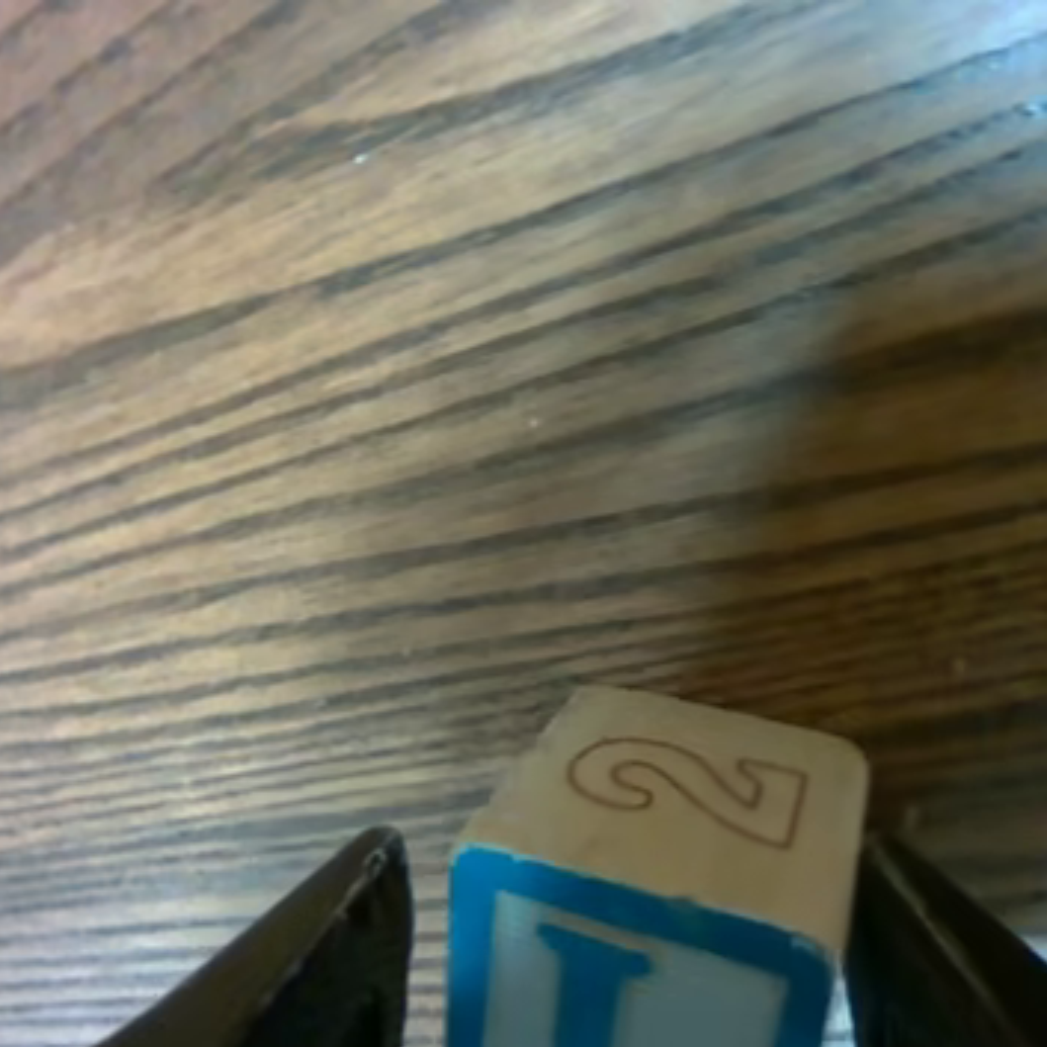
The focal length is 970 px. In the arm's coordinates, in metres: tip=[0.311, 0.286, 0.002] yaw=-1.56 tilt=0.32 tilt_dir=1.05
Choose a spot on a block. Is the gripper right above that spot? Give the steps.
Block: pixel (662, 846)
Where the gripper would land: (621, 882)
Gap right in the picture ≈ 0.008 m
Gap up in the picture ≈ 0.017 m
Picture right, in the arm's axes = (cos(yaw), sin(yaw)) = (cos(-1.56), sin(-1.56)) = (0.011, -1.000)
Picture up, in the arm's axes = (-sin(yaw), cos(yaw)) = (1.000, 0.011)
Move = gap right · picture right + gap up · picture up = 0.008 · (0.011, -1.000) + 0.017 · (1.000, 0.011) = (0.017, -0.008) m
Goal = tip + move = (0.311, 0.286) + (0.017, -0.008) = (0.328, 0.278) m
Distance to move = √(0.017² + (-0.008)²) = 0.019 m
Lined up (within 0.02 m)? 0.019 < 0.02, so yes
